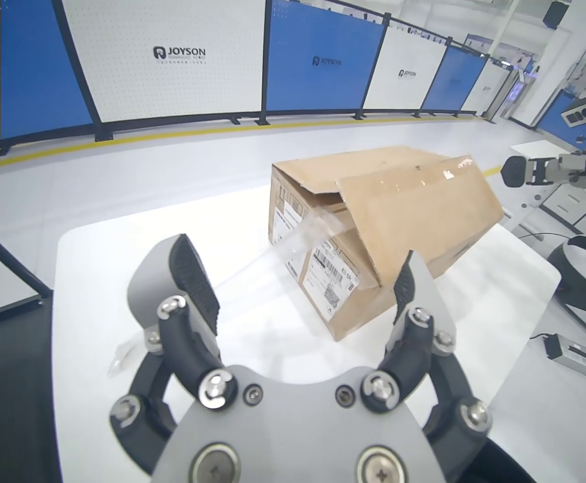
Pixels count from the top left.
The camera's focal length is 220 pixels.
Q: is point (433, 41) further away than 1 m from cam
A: yes
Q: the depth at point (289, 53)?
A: ~2.02 m
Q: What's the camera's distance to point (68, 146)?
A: ~1.61 m
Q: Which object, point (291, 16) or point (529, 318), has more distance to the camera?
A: point (291, 16)
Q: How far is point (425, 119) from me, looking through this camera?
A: ~3.45 m
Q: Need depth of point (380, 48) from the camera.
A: ~2.37 m
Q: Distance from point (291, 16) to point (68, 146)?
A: ~2.16 m
